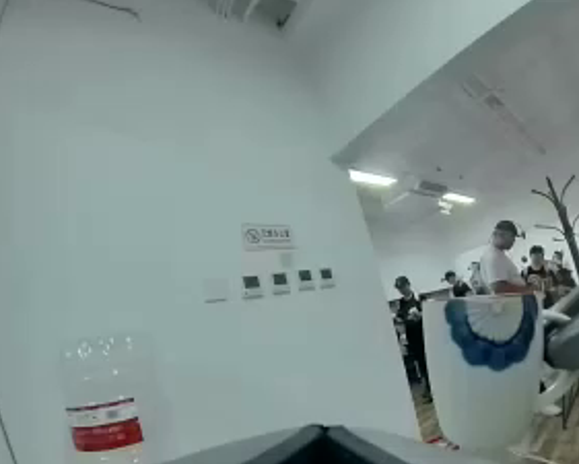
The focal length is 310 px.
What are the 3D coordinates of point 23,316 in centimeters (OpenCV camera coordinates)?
(-80.0, 22.5, 75.6)

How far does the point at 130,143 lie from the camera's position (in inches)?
46.98

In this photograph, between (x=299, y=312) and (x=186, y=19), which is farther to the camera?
(x=186, y=19)

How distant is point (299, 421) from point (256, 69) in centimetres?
191.7

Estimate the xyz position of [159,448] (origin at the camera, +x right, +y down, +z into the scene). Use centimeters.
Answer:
(-31.3, 49.3, 59.3)

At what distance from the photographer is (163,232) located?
1.123m

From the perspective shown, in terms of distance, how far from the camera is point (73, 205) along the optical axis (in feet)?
3.201

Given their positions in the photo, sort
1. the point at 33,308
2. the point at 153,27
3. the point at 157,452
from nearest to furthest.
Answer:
the point at 157,452 → the point at 33,308 → the point at 153,27

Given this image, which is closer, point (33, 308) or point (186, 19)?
point (33, 308)

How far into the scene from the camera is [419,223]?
5327 mm

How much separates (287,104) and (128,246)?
1.279 meters

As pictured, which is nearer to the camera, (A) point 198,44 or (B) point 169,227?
(B) point 169,227

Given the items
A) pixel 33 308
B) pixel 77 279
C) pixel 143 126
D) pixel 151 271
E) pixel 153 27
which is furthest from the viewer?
pixel 153 27

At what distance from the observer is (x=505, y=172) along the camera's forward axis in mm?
5093

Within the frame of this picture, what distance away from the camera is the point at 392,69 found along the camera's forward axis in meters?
1.536

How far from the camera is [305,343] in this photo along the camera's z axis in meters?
1.252

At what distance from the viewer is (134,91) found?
51.24 inches

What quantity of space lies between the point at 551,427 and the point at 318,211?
2.411 meters

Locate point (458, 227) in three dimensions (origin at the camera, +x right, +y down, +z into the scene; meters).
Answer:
(3.226, -0.143, 5.497)

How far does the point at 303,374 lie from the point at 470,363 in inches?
45.16

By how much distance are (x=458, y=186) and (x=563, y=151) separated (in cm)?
204.3

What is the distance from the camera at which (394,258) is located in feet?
15.132

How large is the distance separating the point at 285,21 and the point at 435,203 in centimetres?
414.9
